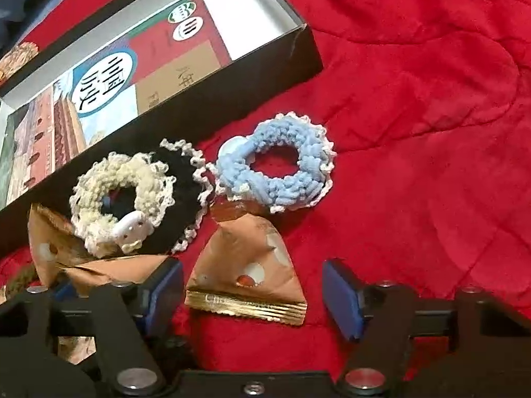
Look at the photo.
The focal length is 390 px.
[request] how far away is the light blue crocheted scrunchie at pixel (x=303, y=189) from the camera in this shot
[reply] approximately 18.5 centimetres
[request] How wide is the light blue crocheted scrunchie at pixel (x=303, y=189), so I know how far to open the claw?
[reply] approximately 6.2 centimetres
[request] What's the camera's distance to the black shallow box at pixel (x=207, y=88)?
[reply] approximately 22.0 centimetres
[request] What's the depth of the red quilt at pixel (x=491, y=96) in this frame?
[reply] approximately 17.0 centimetres
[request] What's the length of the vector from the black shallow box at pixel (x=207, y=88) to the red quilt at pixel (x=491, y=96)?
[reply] approximately 15.7 centimetres
